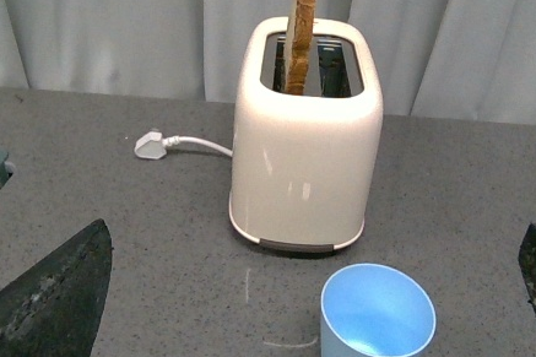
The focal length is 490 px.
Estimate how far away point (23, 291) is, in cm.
7.6
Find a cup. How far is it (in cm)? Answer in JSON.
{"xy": [378, 313], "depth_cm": 37.4}
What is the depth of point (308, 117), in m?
0.395
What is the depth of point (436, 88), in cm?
68.8
